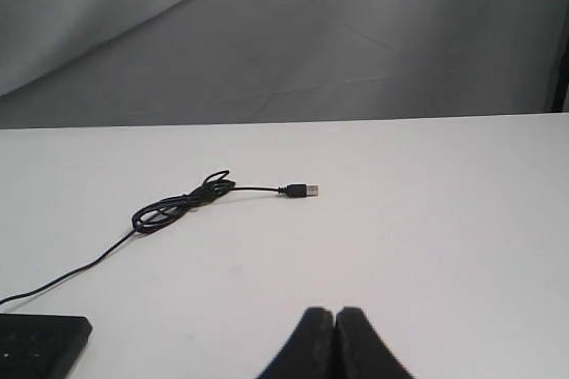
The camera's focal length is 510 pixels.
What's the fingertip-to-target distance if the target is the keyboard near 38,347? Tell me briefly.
Distance from the fingertips to the keyboard near 38,347: 280 millimetres.

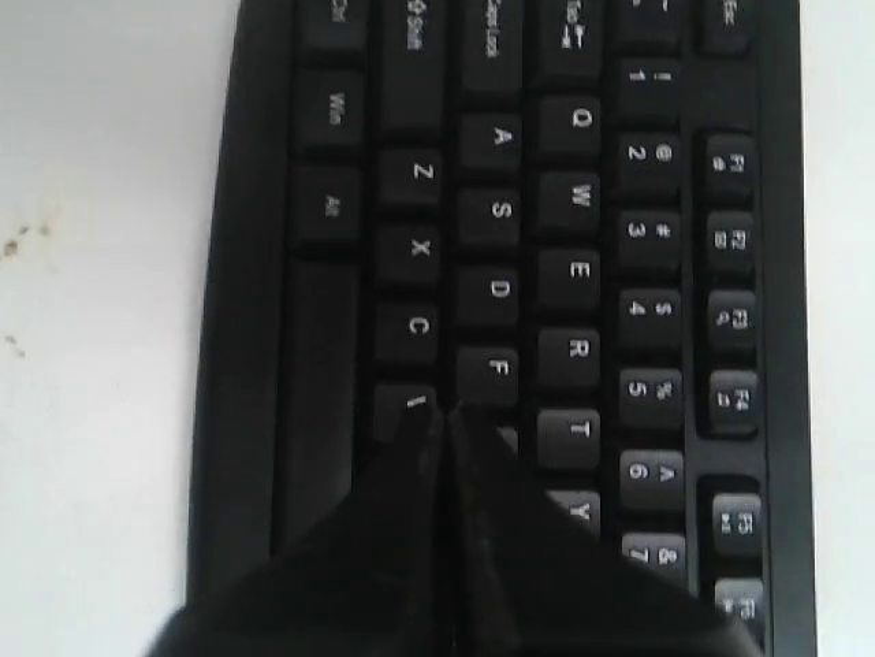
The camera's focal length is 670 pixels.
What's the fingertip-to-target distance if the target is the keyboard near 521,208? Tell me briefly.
Distance from the fingertips to the keyboard: 74 millimetres.

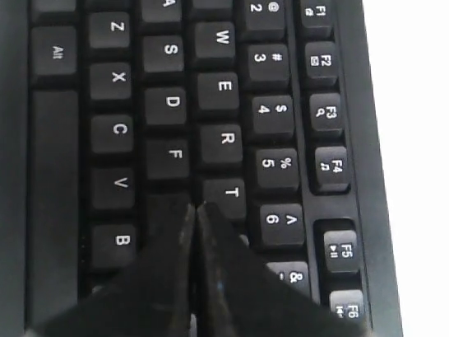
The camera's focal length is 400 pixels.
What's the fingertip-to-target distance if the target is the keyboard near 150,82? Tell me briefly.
Distance from the fingertips to the keyboard: 63 millimetres.

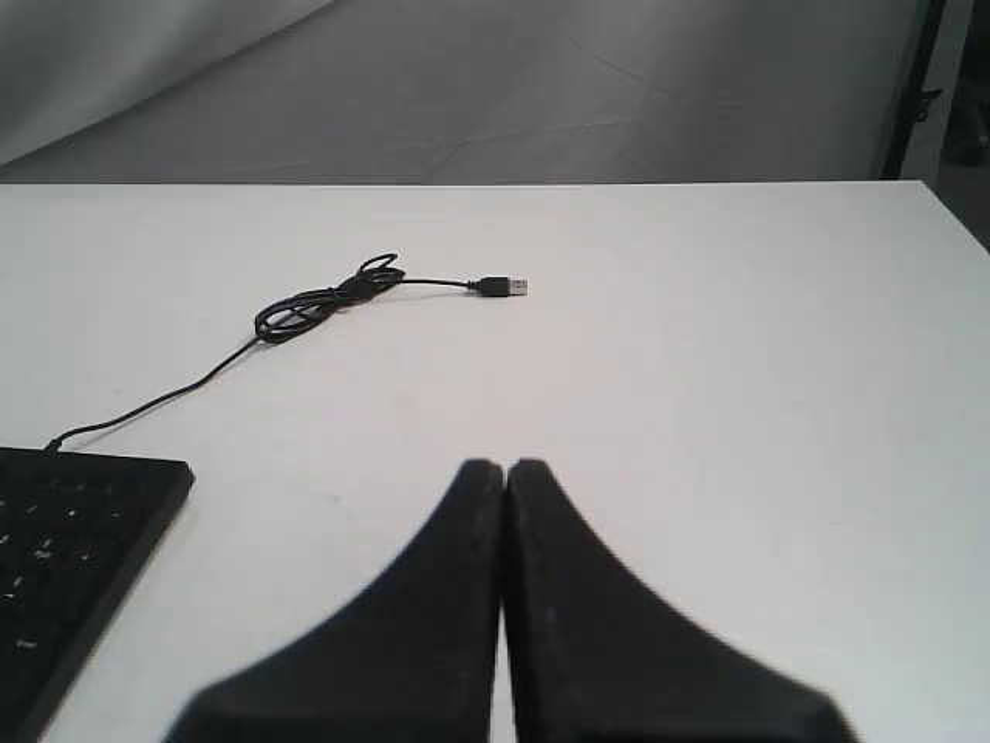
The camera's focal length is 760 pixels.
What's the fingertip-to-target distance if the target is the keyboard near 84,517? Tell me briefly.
Distance from the fingertips to the keyboard near 84,517: 275 millimetres.

